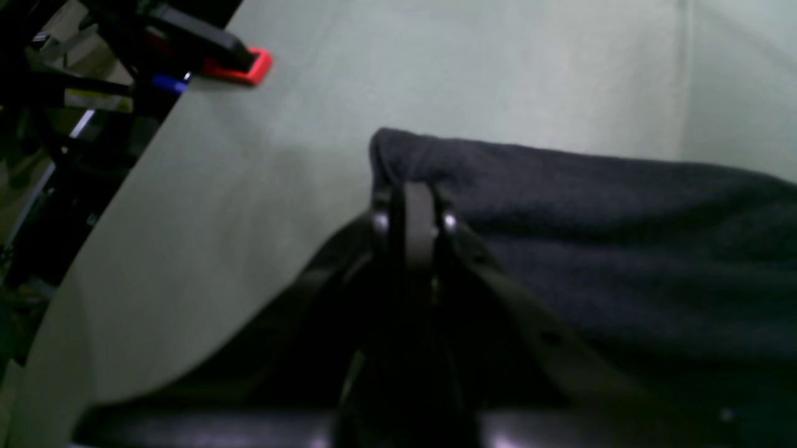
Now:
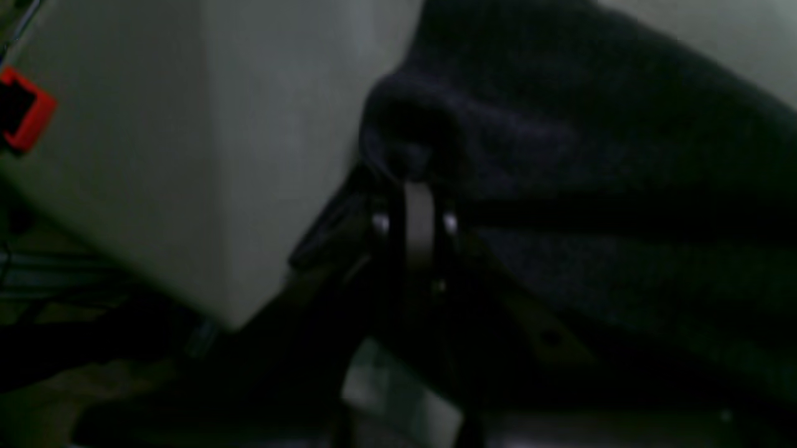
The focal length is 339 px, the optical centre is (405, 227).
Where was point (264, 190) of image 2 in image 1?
out of view
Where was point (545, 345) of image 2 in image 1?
on the gripper
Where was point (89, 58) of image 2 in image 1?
out of view
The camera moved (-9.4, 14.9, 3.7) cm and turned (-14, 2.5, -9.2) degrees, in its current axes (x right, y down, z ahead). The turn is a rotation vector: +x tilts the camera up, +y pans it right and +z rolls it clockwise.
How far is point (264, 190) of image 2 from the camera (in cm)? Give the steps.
Match in image 1: out of view, so can't triangulate
Depth by eye: about 13.6 cm
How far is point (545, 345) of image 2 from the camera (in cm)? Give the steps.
Match in image 1: it moves with the camera, so can't triangulate
Depth by eye: about 6.2 cm
